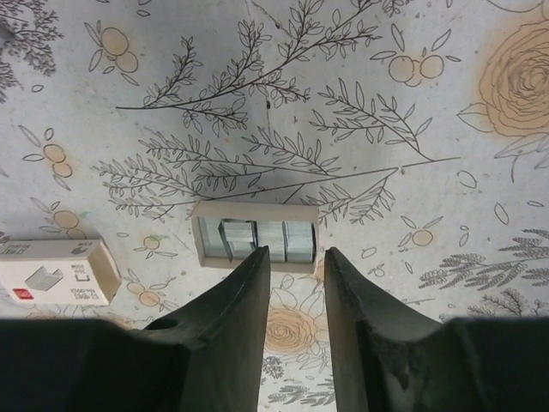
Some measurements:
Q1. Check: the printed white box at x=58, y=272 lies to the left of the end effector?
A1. yes

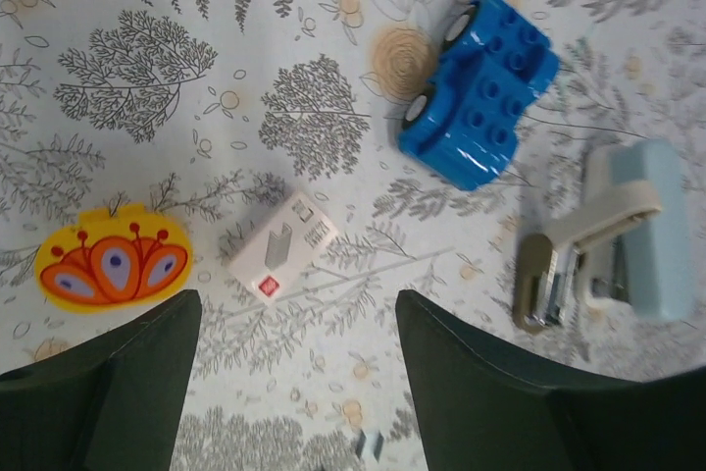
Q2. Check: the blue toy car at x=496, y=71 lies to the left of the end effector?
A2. no

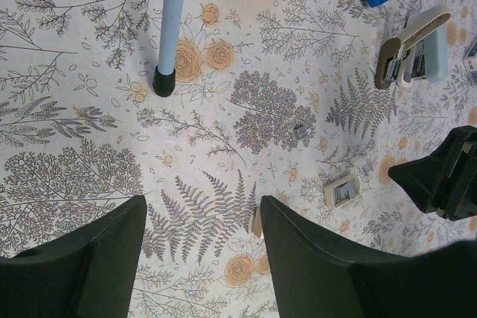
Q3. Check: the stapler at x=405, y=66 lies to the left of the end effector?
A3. no

